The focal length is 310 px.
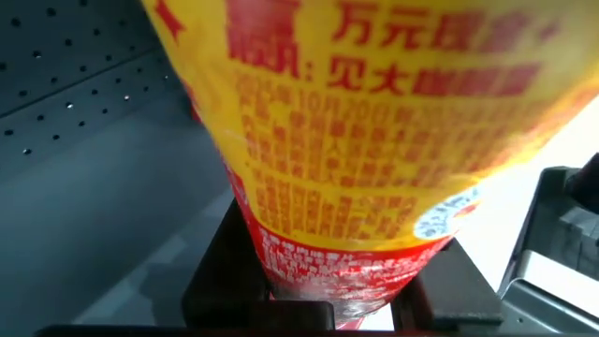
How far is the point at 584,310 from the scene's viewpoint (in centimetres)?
34.4

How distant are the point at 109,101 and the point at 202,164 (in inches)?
4.59

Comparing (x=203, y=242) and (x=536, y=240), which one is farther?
(x=536, y=240)

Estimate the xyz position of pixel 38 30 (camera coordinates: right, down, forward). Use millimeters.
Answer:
(-201, -110, 235)

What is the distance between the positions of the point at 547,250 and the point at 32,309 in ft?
1.768

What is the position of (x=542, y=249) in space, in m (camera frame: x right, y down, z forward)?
(0.318, 0.100, 0.398)

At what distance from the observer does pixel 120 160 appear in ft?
0.965

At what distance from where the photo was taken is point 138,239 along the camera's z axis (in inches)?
9.67

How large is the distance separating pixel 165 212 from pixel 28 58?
0.524ft

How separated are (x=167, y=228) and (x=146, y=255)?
2.6 centimetres

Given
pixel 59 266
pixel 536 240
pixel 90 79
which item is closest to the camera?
pixel 59 266

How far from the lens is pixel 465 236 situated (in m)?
0.447

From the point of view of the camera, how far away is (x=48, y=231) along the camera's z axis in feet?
0.787

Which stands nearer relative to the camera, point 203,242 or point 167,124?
point 203,242

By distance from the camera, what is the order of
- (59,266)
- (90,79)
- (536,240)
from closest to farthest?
(59,266) < (90,79) < (536,240)

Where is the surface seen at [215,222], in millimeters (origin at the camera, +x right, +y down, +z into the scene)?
(-72, 43, 264)

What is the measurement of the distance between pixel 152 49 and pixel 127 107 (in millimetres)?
68

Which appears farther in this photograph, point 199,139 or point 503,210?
point 503,210

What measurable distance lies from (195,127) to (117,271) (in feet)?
0.547

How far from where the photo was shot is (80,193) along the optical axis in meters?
0.265

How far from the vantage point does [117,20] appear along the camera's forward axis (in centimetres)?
27.7

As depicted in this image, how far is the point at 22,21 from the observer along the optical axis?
0.738 feet

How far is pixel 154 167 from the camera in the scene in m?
0.295
